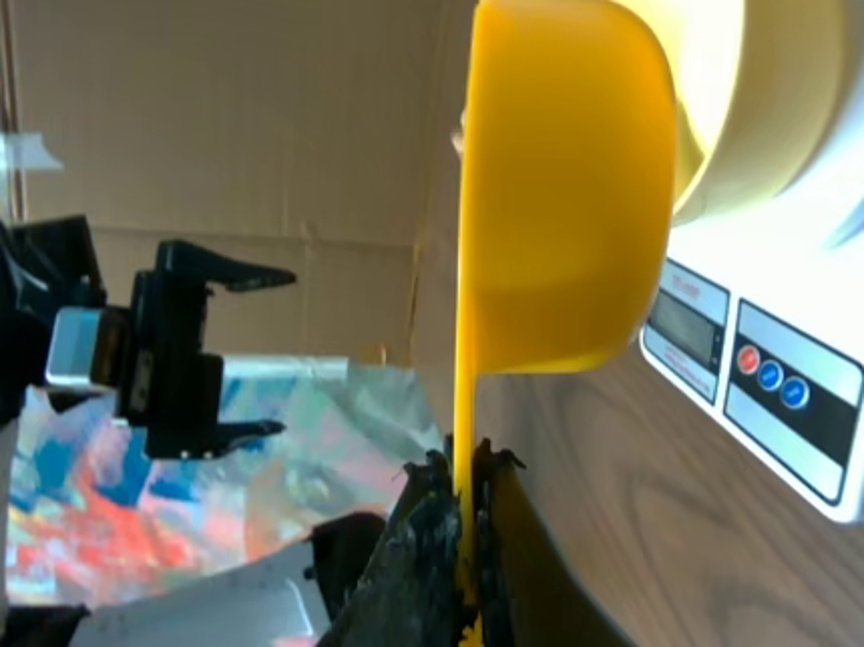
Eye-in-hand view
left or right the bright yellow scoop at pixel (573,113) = right
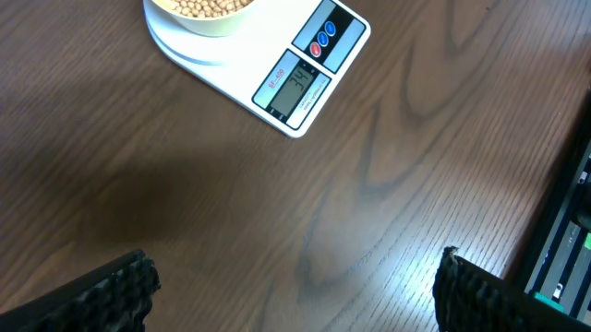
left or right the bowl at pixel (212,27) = left
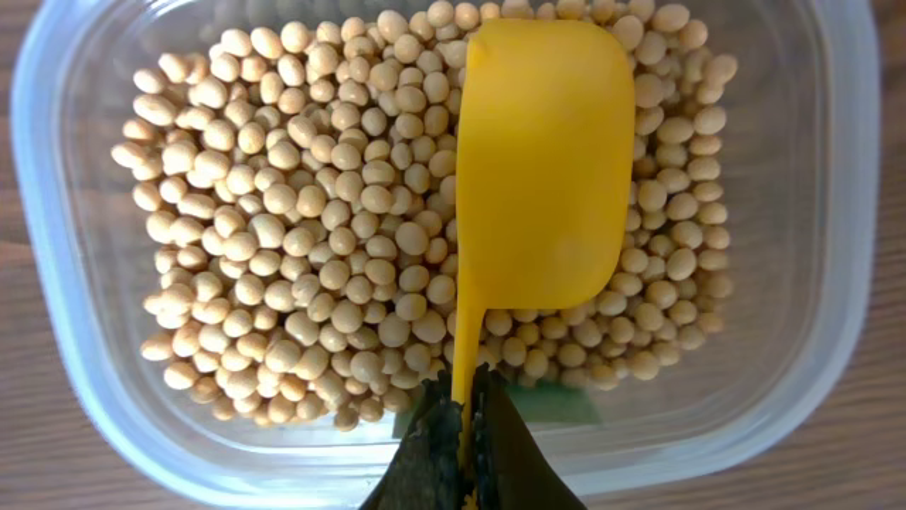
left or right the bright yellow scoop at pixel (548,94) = right
